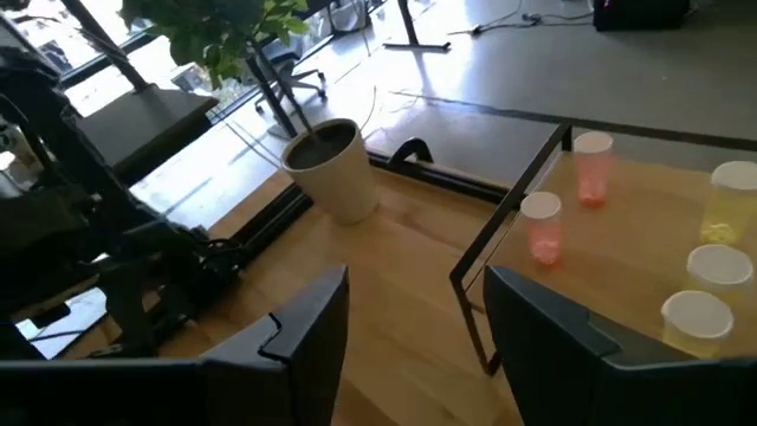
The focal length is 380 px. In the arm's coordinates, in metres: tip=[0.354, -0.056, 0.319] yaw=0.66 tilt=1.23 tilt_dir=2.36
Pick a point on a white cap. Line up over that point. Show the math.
White cap: pixel (539, 206)
Going straight down, the gripper lands: below the image
Gap right in the image ≈ 0.060 m
Gap up in the image ≈ 0.138 m
Image right, in the arm's axes = (cos(yaw), sin(yaw)) = (cos(0.66), sin(0.66)) = (0.790, 0.613)
Image up, in the arm's axes = (-sin(yaw), cos(yaw)) = (-0.613, 0.790)
Move = gap right × image right + gap up × image up = 0.060 × (0.790, 0.613) + 0.138 × (-0.613, 0.790) = (-0.037, 0.146) m
New position = tip + move = (0.354, -0.056) + (-0.037, 0.146) = (0.317, 0.090) m
Distance to move = √((-0.037)² + 0.146²) = 0.151 m
Lined up before the move (within 0.02 m)? 0.151 ≥ 0.02, so no
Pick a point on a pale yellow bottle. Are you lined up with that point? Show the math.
Pale yellow bottle: pixel (731, 206)
Going straight down, the gripper lands: below the image
Gap right in the image ≈ 0.172 m
Gap up in the image ≈ 0.117 m
Image right, in the arm's axes = (cos(yaw), sin(yaw)) = (cos(0.66), sin(0.66)) = (0.790, 0.613)
Image up, in the arm's axes = (-sin(yaw), cos(yaw)) = (-0.613, 0.790)
Move = gap right × image right + gap up × image up = 0.172 × (0.790, 0.613) + 0.117 × (-0.613, 0.790) = (0.064, 0.198) m
New position = tip + move = (0.354, -0.056) + (0.064, 0.198) = (0.418, 0.142) m
Distance to move = √(0.064² + 0.198²) = 0.208 m
Lined up (within 0.02 m)? 0.208 ≥ 0.02, so no
